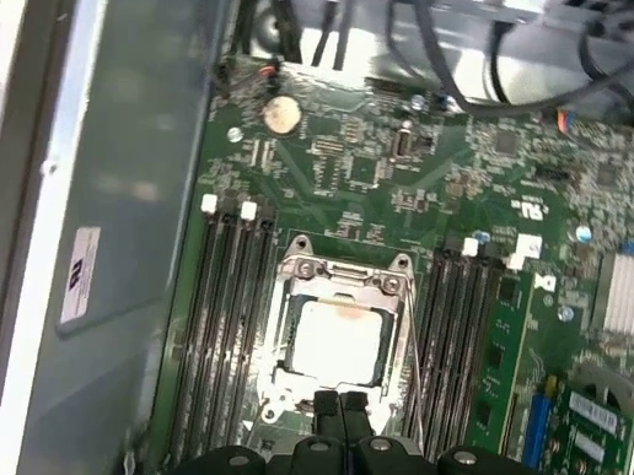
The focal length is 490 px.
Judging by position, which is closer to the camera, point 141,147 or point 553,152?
point 141,147

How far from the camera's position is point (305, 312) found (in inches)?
10.12

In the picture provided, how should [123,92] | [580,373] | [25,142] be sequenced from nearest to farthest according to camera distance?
[25,142]
[123,92]
[580,373]

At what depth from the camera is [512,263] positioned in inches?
9.66

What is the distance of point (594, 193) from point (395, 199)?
4.31 inches

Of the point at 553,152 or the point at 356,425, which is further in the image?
the point at 553,152

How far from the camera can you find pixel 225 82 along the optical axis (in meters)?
0.261

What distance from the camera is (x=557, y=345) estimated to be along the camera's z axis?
0.267m

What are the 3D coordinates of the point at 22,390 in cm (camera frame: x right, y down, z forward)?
(-7.0, 3.7, 11.6)

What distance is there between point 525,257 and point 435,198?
2.32 inches

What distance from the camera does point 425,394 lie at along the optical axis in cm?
26.5

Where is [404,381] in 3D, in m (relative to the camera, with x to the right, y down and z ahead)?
(0.047, 0.077, 0.265)

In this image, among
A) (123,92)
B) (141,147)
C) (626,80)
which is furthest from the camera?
(626,80)

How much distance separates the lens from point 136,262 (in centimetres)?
20.4

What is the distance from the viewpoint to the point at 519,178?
266 millimetres

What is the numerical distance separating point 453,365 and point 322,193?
4.58 inches

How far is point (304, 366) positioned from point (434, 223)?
0.103 meters

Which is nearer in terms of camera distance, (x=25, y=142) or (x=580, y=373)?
(x=25, y=142)

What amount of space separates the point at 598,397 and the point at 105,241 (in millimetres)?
222

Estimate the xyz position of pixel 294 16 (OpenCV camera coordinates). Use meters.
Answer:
(-0.013, -0.125, 0.272)

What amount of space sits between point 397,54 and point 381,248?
11.3 cm

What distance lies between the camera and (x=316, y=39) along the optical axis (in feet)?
0.916

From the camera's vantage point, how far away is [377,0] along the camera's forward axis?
10.92 inches
